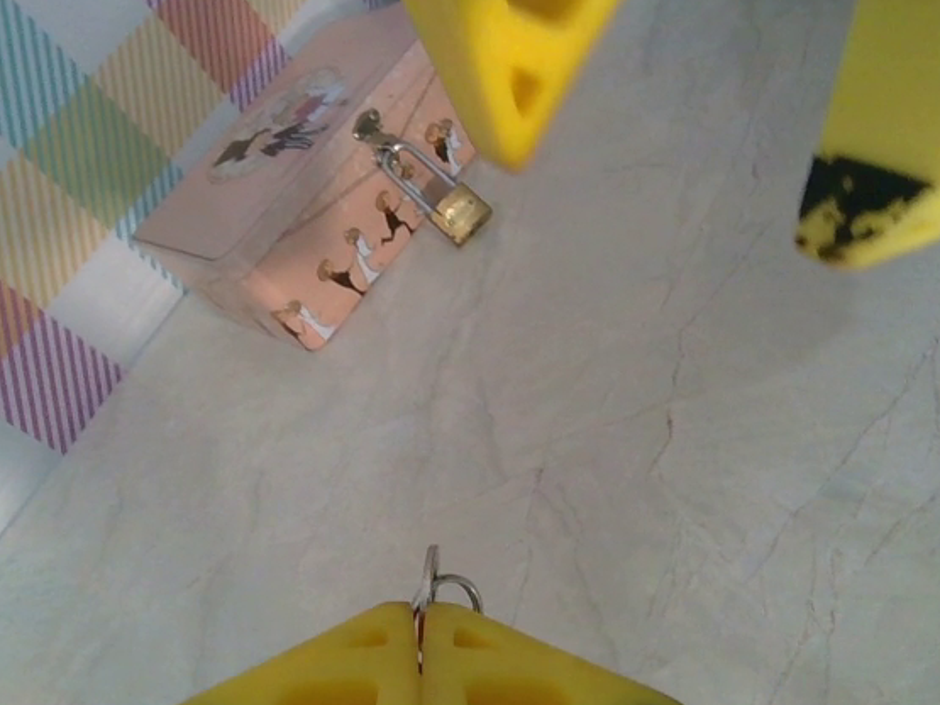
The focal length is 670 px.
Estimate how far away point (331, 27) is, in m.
0.530
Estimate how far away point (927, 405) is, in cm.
20.9
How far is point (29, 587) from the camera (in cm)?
44.8
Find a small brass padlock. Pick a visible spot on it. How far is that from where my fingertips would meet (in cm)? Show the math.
Where the fingertips would meet: at (422, 645), depth ~ 9.3 cm
Small brass padlock: at (458, 214), depth ~ 39.6 cm
Forward = object depth - fingertip depth = 39.6 - 9.3 = 30.3 cm
Right of the fingertips ~ 2.4 cm
Down from the fingertips ~ -14.2 cm
Straight-line distance = sqrt(forward**2 + right**2 + down**2) = sqrt(30.3**2 + 2.4**2 + (-14.2)**2) = 33.5 cm
